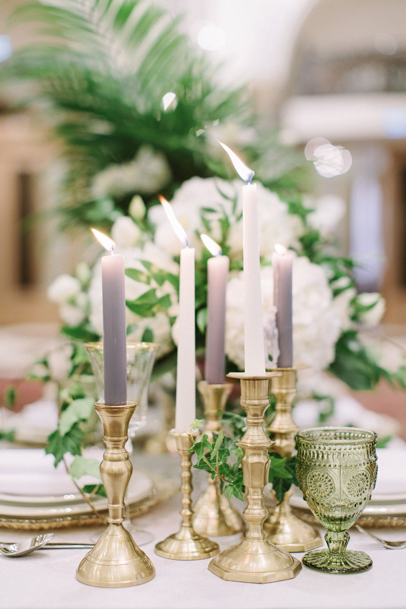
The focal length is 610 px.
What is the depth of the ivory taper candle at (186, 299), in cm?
60.7
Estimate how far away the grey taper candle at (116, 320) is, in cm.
53.7
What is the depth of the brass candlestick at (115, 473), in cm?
54.1
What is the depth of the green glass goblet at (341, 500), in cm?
56.4
